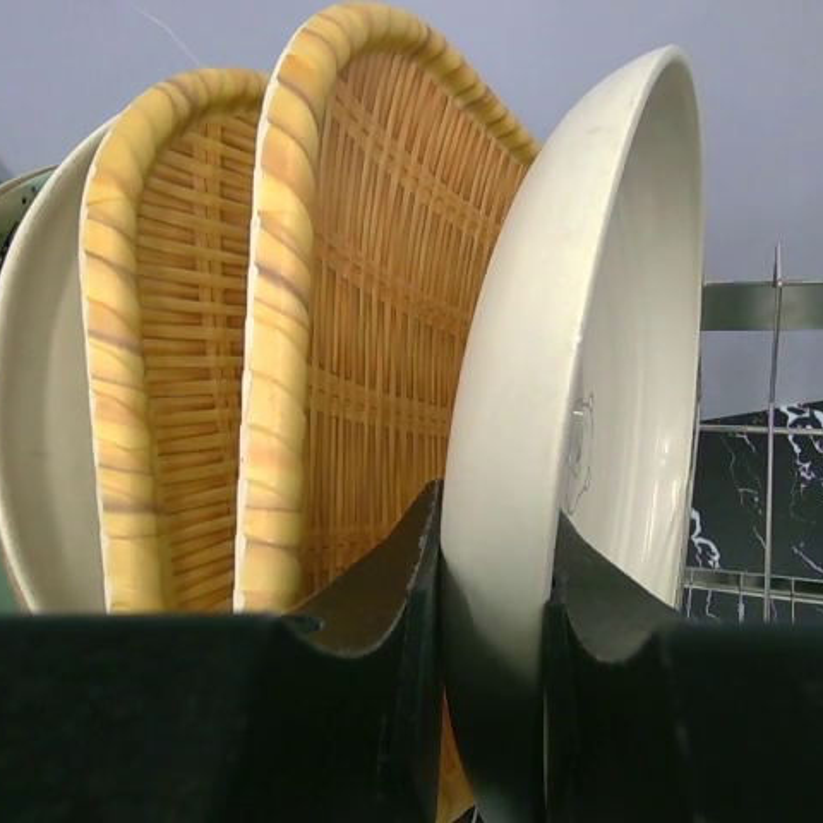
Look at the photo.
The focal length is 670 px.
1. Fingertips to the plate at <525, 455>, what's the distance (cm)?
Roughly 6.0 cm.
